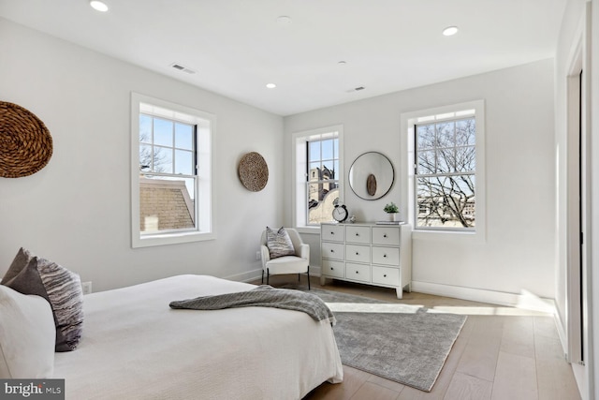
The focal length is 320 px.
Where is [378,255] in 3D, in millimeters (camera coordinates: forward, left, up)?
(4125, -1009, -704)

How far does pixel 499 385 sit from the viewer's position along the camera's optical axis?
2070mm

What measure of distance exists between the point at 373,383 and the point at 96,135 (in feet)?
10.7

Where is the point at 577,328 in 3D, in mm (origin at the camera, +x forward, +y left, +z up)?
(2275, -1959, -902)

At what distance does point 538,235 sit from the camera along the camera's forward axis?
347 centimetres

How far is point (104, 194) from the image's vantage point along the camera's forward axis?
10.6 feet

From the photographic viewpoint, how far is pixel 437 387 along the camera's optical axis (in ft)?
6.76

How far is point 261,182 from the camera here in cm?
507

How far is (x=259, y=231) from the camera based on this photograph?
16.7 feet

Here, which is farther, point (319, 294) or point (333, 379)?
point (319, 294)

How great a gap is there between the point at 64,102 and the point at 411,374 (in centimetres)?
366

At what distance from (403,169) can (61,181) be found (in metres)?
3.84

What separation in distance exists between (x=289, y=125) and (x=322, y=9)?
120 inches

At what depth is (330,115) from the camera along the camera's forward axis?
506cm

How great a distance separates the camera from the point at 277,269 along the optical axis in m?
4.19

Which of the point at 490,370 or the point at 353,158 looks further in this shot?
the point at 353,158

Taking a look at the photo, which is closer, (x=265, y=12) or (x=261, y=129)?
(x=265, y=12)

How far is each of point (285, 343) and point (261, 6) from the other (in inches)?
93.7

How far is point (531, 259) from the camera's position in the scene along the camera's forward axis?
3.51m

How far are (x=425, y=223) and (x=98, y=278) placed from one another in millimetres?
3870

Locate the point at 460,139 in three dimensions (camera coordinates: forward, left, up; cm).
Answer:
(410, -205, 77)

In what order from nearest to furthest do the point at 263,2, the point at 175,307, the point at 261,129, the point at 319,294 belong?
the point at 175,307, the point at 263,2, the point at 319,294, the point at 261,129

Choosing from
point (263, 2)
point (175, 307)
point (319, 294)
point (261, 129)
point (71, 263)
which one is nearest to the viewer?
point (175, 307)
